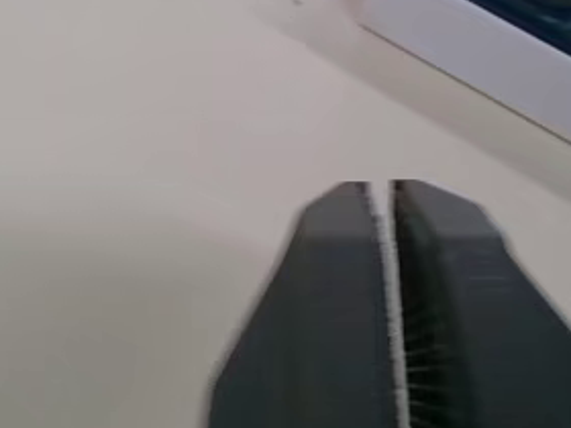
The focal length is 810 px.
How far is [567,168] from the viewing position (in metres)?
0.198

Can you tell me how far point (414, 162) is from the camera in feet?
0.618

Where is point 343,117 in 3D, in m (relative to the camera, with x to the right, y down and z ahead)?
(0.014, -0.024, 0.193)

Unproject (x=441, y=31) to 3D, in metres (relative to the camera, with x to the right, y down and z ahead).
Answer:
(0.041, -0.047, 0.203)

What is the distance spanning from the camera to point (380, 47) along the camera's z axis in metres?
0.214

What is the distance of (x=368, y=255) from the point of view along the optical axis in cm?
7.6

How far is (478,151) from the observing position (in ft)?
0.642

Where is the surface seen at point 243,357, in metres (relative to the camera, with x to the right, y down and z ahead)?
(-0.003, 0.012, 0.069)

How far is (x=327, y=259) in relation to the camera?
7.6cm

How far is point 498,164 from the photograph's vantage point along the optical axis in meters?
0.194

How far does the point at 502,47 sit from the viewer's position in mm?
197

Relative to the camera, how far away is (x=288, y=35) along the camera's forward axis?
20.8 cm
